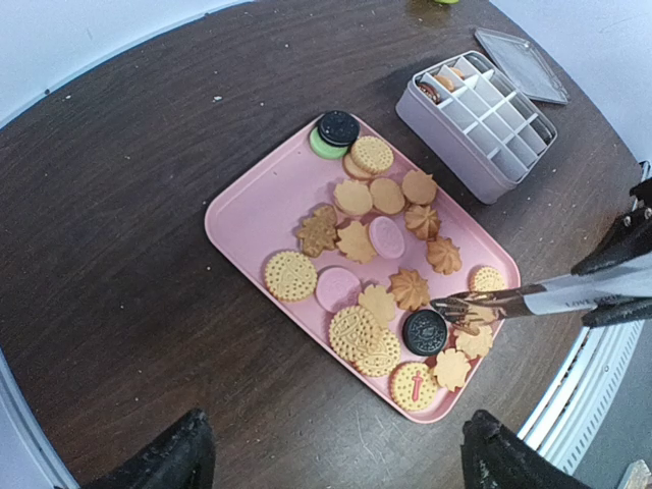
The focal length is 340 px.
What's nearer the camera in this picture, the round golden cookie seen at (290, 274) or the white divided box?
(A) the white divided box
(B) the round golden cookie
Answer: B
From this vantage point, how far off is the pink tray?
(A) 3.3 inches
(B) 12.9 inches
(C) 6.5 inches
Answer: B
Looking at the round golden cookie seen at (290, 274), how wide is it?
(A) 5.7 inches
(B) 1.8 inches
(C) 3.2 inches
Answer: B
